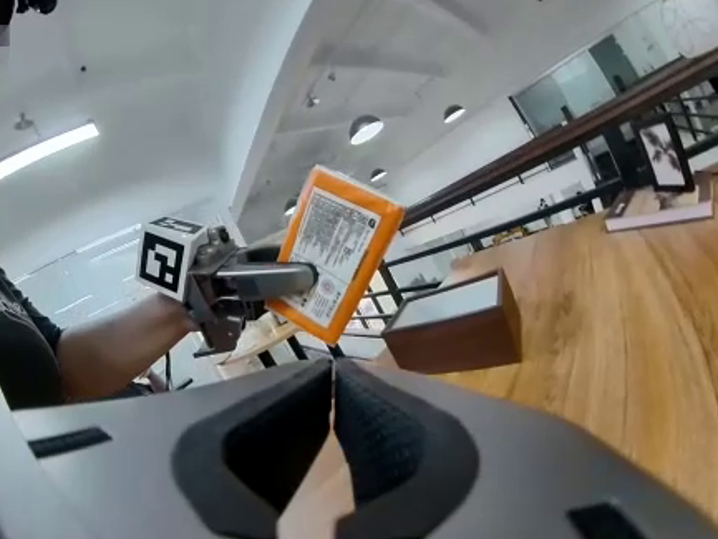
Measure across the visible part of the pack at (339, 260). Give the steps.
Actual size ≈ 9.3 cm
Endpoints: (287, 234), (371, 277)
Size in pixels = √((371 - 287)² + (277 - 234)²) = 94 px
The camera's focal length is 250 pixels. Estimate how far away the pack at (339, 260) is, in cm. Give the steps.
Depth = focal length · actual size / size in pixels = 250 · 9.3 / 94 = 24.7 cm
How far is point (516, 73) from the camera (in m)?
4.41
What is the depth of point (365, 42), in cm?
329.9
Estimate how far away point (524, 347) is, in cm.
29.6
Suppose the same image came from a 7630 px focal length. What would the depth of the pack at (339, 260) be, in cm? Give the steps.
Depth = focal length · actual size / size in pixels = 7630 · 9.3 / 94 = 754.9 cm
